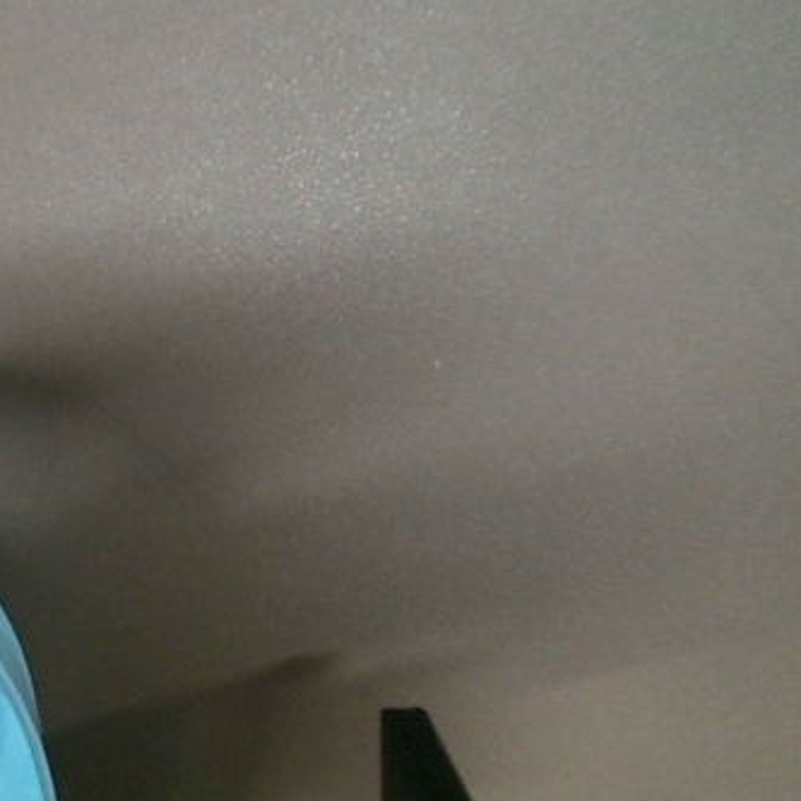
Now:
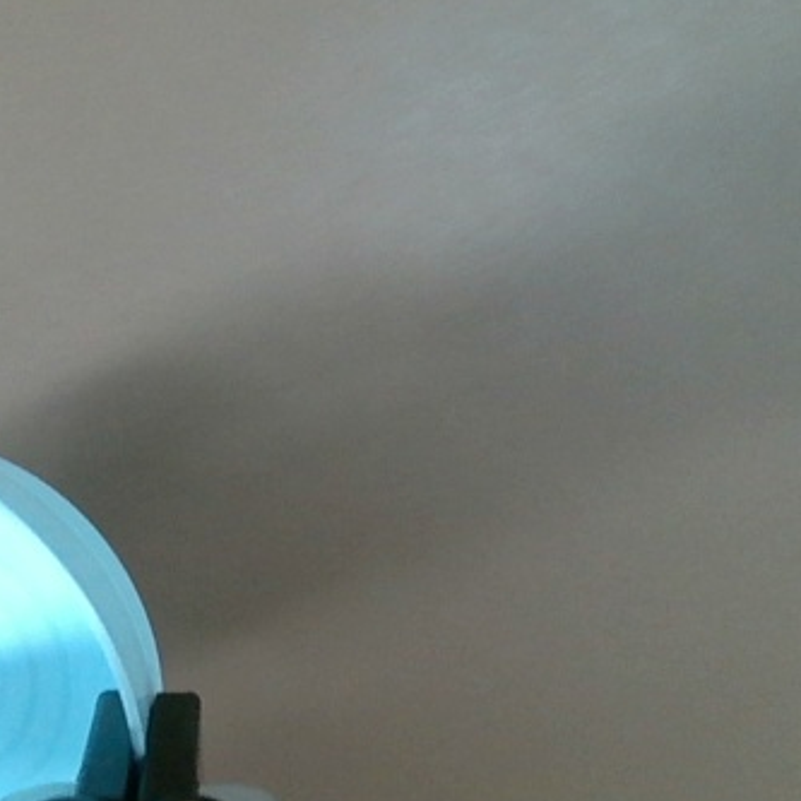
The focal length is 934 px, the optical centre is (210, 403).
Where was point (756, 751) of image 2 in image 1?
out of view
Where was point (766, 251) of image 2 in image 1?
[597, 548]
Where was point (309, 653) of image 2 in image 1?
out of view
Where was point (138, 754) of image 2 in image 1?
on the gripper
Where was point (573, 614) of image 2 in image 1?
out of view
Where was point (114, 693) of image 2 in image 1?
on the gripper
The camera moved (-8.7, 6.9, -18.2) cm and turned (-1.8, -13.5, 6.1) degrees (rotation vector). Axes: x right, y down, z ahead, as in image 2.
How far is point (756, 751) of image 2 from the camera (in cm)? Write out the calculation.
Match in image 1: out of view, so can't triangulate
Depth: about 37.2 cm
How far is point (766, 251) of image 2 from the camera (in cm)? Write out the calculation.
Match in image 1: (597, 548)
Lens distortion: small
Without the rotation = (597, 548) rotated by (1.8, 13.5, -6.1) degrees = (901, 476)
Shift in y = 476 - 251 = 225 px
Pixels from centre = 476 - 403 = 73 px
Depth = (focal length * move down - pixels from centre * move ahead) / shift = (934 * 6.9 - 73 * (-18.2)) / 225 = (6444.6 - (-1328.6)) / 225 = 7773.2 / 225 = 34.5 cm
